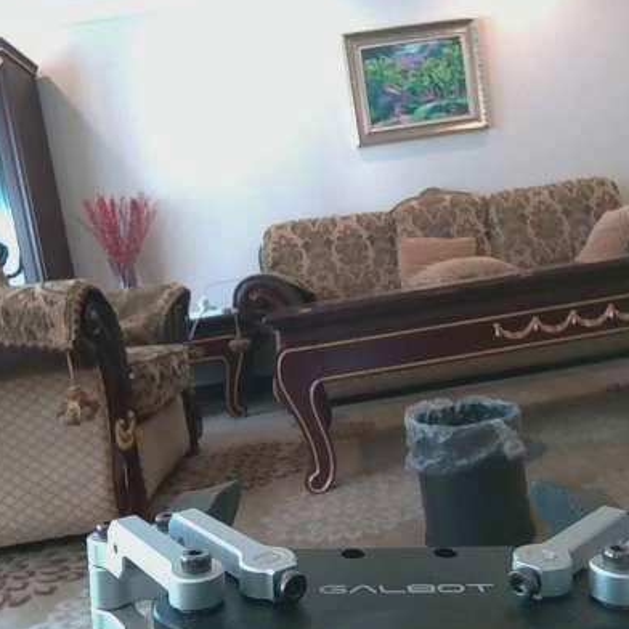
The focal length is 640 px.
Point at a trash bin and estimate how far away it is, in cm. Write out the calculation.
Location: (466, 448)
Opposite edges: (419, 479), (523, 467)
Apparent size = √((523 - 419)² + (479 - 467)²) = 105 px
Actual size ≈ 20.3 cm
Distance = focal length · actual size / apparent size = 640 · 20.3 / 105 = 123.7 cm
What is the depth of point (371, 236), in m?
3.563
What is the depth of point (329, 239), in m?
3.553
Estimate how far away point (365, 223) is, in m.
3.584
